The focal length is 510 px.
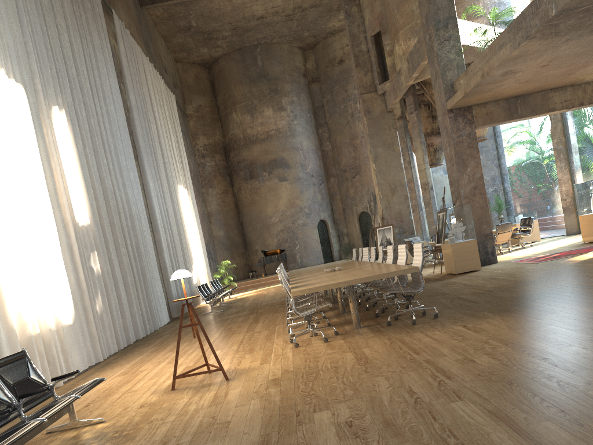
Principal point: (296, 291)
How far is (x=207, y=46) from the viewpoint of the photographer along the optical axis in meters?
24.1

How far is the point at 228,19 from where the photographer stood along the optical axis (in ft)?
71.7

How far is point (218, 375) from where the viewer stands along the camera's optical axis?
593 cm

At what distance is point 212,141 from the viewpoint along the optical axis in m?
26.2

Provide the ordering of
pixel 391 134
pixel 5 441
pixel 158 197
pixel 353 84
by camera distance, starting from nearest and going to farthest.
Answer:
pixel 5 441
pixel 158 197
pixel 391 134
pixel 353 84

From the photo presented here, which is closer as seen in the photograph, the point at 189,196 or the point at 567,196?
the point at 567,196

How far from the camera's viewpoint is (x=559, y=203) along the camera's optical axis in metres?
34.7

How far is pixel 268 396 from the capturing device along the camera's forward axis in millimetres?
4585

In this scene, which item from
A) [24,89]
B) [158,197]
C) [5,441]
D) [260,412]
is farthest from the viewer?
[158,197]

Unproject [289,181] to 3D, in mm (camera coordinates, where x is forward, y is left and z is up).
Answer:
(25553, 334, 5505)

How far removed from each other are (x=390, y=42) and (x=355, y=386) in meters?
16.9

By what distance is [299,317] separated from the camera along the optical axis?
8519 millimetres

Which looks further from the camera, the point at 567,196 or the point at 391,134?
the point at 391,134

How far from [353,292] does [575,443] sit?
4662 millimetres

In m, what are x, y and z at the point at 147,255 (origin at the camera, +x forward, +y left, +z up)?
(12.51, 3.65, 0.89)

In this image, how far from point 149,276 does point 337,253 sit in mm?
15888

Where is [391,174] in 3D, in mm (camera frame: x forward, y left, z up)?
(19178, -3590, 4394)

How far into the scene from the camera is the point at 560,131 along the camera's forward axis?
1650 cm

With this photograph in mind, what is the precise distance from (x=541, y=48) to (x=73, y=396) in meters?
9.17

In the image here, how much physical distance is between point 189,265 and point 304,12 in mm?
13218

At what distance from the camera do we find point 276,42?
990 inches

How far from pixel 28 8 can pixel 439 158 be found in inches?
654

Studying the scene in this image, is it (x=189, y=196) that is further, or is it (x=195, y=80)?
(x=195, y=80)
